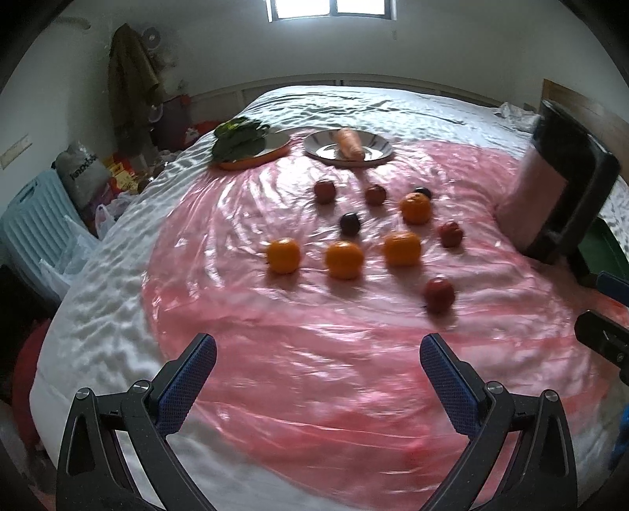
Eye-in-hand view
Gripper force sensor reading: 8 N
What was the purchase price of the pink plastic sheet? The price of the sheet cannot be determined from the photo.
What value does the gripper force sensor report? 8 N
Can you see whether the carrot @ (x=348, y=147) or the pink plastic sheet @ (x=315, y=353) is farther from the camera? carrot
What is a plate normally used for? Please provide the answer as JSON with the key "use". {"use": "holding or serving food"}
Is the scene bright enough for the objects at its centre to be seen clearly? Yes, it is adequately lit.
